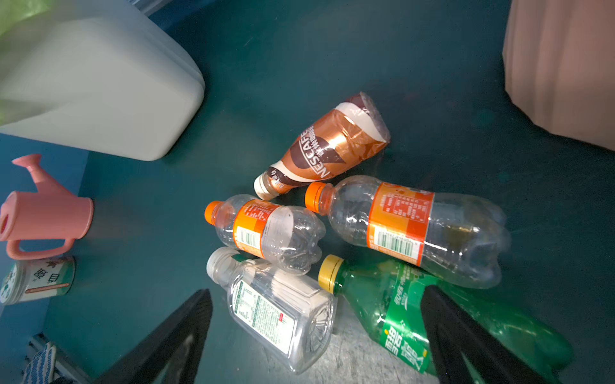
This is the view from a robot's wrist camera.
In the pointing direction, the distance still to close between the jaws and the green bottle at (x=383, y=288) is 4.6 cm.
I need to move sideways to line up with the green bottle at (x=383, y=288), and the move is 5.7 cm right.
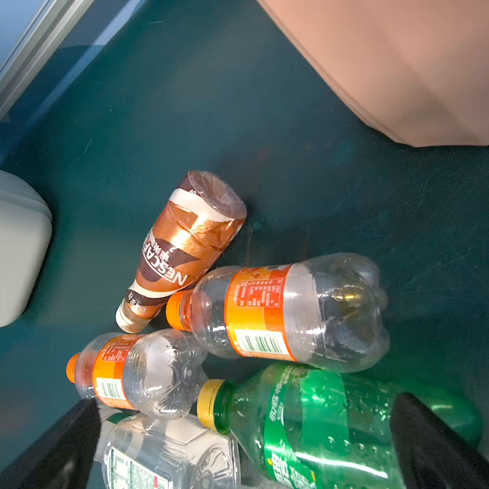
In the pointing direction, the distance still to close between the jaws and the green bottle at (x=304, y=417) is 3.9 cm.
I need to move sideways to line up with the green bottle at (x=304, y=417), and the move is 3.9 cm right.
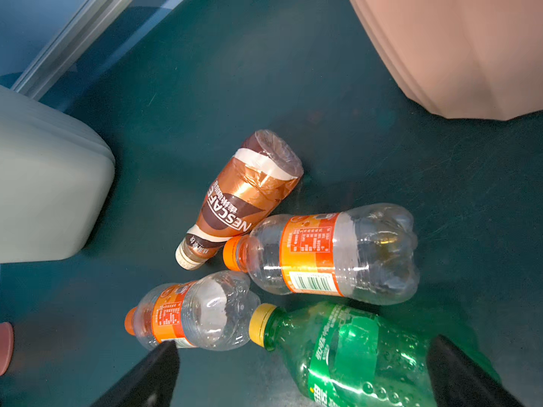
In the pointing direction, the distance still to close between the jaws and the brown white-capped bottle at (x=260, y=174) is 13.1 cm.
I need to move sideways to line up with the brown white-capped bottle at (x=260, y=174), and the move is 2.3 cm left.
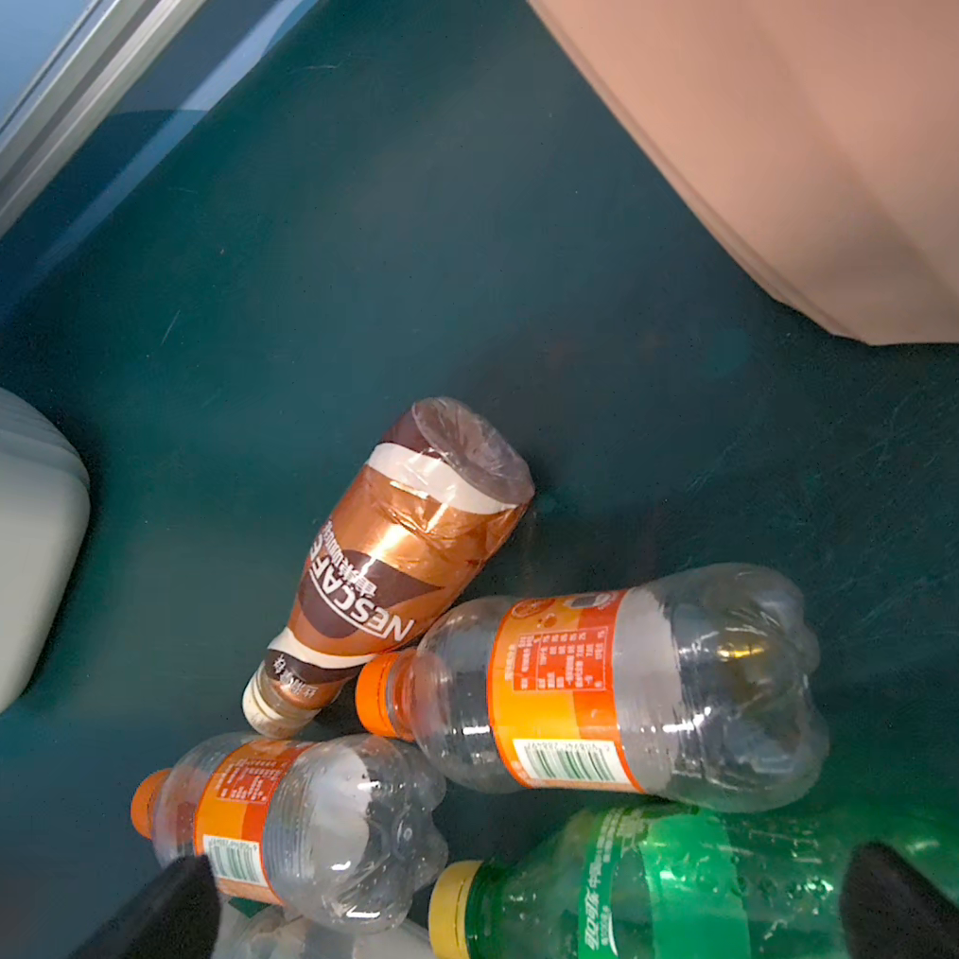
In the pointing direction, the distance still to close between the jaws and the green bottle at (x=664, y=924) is 3.8 cm.
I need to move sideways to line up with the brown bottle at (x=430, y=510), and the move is 2.3 cm left.
